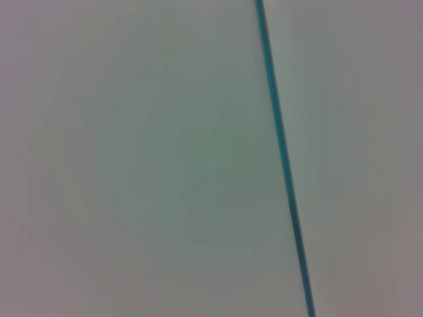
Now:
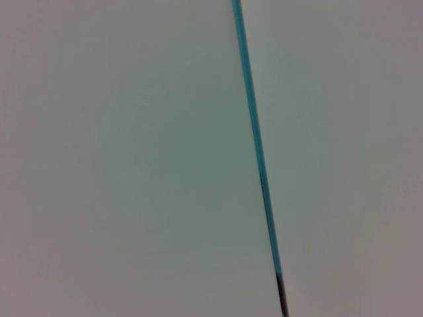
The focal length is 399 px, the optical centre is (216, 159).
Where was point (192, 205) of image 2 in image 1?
[158, 162]
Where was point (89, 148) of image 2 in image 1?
[47, 103]
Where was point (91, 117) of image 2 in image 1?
[48, 69]
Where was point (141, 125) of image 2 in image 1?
[102, 78]
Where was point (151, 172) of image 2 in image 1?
[113, 128]
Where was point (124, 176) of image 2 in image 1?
[86, 133]
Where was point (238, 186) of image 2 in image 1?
[205, 143]
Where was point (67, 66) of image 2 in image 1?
[21, 14]
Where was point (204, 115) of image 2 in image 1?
[168, 69]
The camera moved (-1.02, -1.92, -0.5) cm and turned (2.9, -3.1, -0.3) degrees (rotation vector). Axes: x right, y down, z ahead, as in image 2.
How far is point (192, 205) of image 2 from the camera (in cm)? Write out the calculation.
Match in image 1: (158, 162)
Lens distortion: small
Without the rotation = (158, 162) rotated by (-2.9, 3.1, 0.3) degrees = (180, 182)
Parallax in y = 182 - 205 = -23 px
Pixels from centre = 182 - 159 = 23 px
Depth = (focal length · move down - pixels from centre · move ahead) / parallax = (399 · (-1.92) - 23 · (-0.5)) / (-23) = (-766.08 - (-11.5)) / (-23) = -754.58 / (-23) = 32.8 cm
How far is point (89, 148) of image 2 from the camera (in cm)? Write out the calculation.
Match in image 1: (47, 103)
Lens distortion: small
Without the rotation = (47, 103) rotated by (-2.9, 3.1, 0.3) degrees = (73, 124)
Parallax in y = 124 - 148 = -24 px
Pixels from centre = 124 - 159 = -35 px
Depth = (focal length · move down - pixels from centre · move ahead) / parallax = (399 · (-1.92) - (-35) · (-0.5)) / (-24) = (-766.08 - 17.5) / (-24) = -783.58 / (-24) = 32.6 cm
